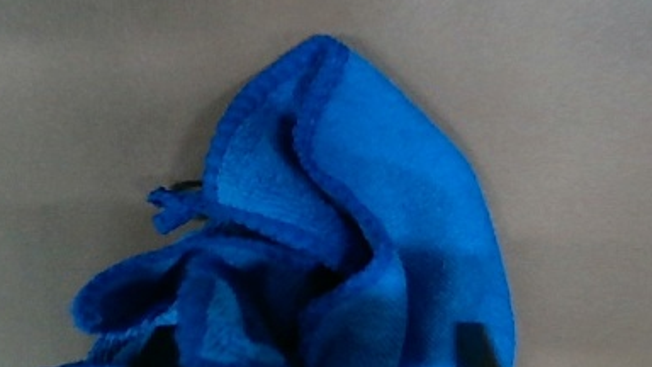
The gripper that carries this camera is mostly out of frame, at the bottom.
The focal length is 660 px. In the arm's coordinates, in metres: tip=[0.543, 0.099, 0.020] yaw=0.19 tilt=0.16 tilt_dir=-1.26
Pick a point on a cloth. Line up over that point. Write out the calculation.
Cloth: pixel (330, 274)
Spot straight below the gripper: (318, 350)
Offset right in the image ≈ 0.003 m
Offset up in the image ≈ 0.023 m
Image right, in the arm's axes = (cos(yaw), sin(yaw)) = (cos(0.19), sin(0.19)) = (0.982, 0.189)
Image up, in the arm's axes = (-sin(yaw), cos(yaw)) = (-0.189, 0.982)
Move = offset right · image right + offset up · image up = 0.003 · (0.982, 0.189) + 0.023 · (-0.189, 0.982) = (-0.001, 0.023) m
Goal = tip + move = (0.543, 0.099) + (-0.001, 0.023) = (0.542, 0.122) m
Distance to move = √((-0.001)² + 0.023²) = 0.023 m
Lined up before moving (within 0.02 m)? 0.023 ≥ 0.02, so no
